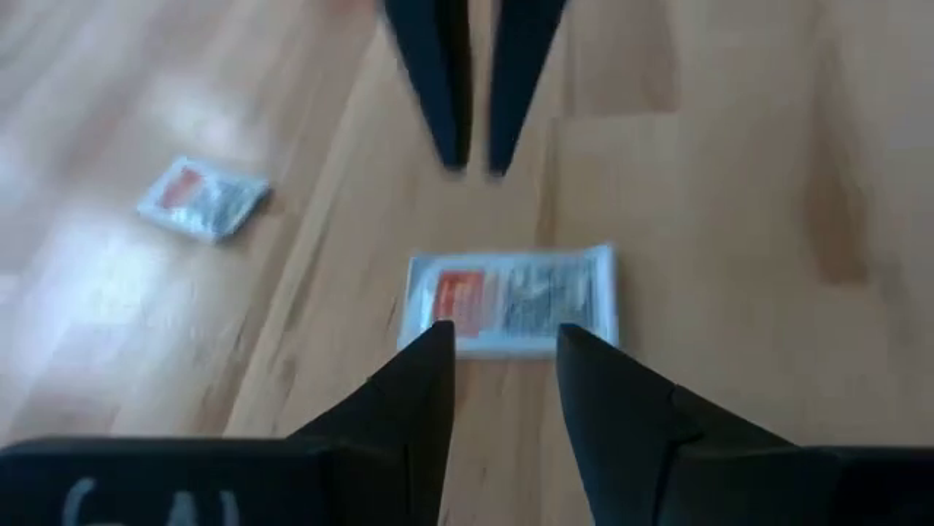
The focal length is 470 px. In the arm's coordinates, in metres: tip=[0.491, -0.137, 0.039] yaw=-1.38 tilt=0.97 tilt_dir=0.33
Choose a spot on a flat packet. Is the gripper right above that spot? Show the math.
Flat packet: at (510, 298)
Spot straight below the gripper: (526, 389)
Error right in the image: about -0.002 m
Error up in the image: about 0.027 m
Image right, in the arm's axes = (cos(yaw), sin(yaw)) = (cos(-1.38), sin(-1.38)) = (0.190, -0.982)
Image up, in the arm's axes = (-sin(yaw), cos(yaw)) = (0.982, 0.190)
Move = error right * image right + error up * image up = -0.002 * (0.190, -0.982) + 0.027 * (0.982, 0.190) = (0.026, 0.007) m
Goal = tip + move = (0.491, -0.137) + (0.026, 0.007) = (0.517, -0.130) m
Length of the move = sqrt(0.026^2 + 0.007^2) = 0.027 m
Lined up (within 0.02 m)? 0.027 >= 0.02, so no
